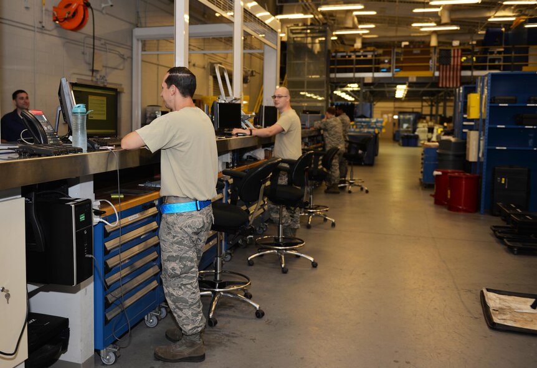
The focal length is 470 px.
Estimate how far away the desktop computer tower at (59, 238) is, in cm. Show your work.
Edges: (58, 192), (58, 285)
Actual size across the line of sight ≈ 40.8 cm
Size in pixels = 285 − 192 = 93 px
Depth = focal length × actual size / size in pixels = 470 × 40.8 / 93 = 206.2 cm
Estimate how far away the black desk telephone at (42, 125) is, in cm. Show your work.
Edges: (21, 111), (60, 142)
Actual size across the line of sight ≈ 24.3 cm
Size in pixels = √((60 − 21)² + (142 − 111)²) = 50 px
Depth = focal length × actual size / size in pixels = 470 × 24.3 / 50 = 228.4 cm
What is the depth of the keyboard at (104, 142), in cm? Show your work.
Edges: (90, 139), (121, 138)
Actual size across the line of sight ≈ 17.5 cm
Size in pixels = √((121 − 90)² + (139 − 138)²) = 31 px
Depth = focal length × actual size / size in pixels = 470 × 17.5 / 31 = 265.3 cm
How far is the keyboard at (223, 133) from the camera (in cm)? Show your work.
Edges: (215, 134), (232, 134)
Actual size across the line of sight ≈ 16.9 cm
Size in pixels = 232 − 215 = 17 px
Depth = focal length × actual size / size in pixels = 470 × 16.9 / 17 = 467.2 cm
